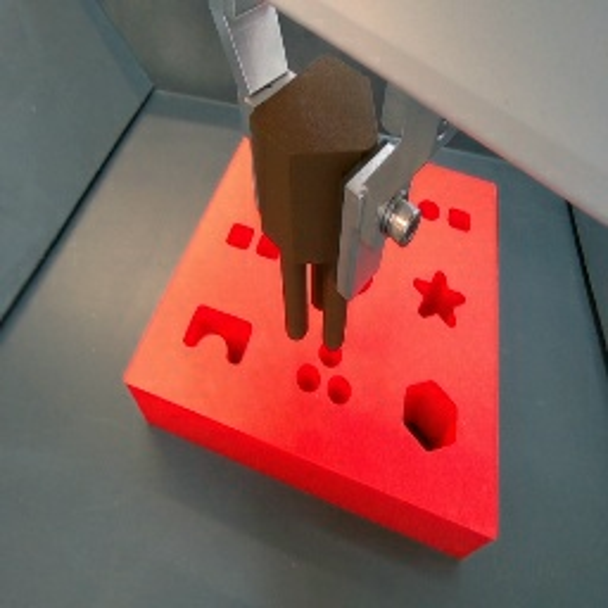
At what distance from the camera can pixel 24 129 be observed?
0.346 meters

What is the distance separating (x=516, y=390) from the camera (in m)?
0.294

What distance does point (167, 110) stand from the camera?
0.446m

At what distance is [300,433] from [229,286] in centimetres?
9.7

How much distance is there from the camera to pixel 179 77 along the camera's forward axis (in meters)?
0.451

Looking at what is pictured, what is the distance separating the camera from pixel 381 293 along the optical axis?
0.886 ft

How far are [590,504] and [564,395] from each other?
0.206 ft

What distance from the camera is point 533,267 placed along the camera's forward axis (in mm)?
352

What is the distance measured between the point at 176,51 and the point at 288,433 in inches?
14.84

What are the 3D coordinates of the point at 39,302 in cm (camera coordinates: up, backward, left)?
(0.1, -31.7, 22.3)

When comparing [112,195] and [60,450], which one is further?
[112,195]

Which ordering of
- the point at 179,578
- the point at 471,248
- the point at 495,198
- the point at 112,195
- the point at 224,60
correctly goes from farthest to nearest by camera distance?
the point at 224,60, the point at 112,195, the point at 495,198, the point at 471,248, the point at 179,578

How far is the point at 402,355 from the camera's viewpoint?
0.248m

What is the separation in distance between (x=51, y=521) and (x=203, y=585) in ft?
0.352

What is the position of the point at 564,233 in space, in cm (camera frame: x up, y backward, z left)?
(5.3, -37.4, -27.2)

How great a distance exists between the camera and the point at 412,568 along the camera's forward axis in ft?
0.773

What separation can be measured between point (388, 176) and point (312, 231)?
0.035 meters

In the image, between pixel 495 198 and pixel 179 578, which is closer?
pixel 179 578

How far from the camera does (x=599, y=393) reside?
0.968ft

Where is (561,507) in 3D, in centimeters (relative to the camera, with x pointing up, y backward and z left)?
(-10.6, -25.5, -18.4)

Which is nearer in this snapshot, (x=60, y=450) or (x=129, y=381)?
(x=129, y=381)

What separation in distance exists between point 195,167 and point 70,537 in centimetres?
28.0

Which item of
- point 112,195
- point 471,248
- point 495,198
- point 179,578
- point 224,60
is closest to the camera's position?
point 179,578
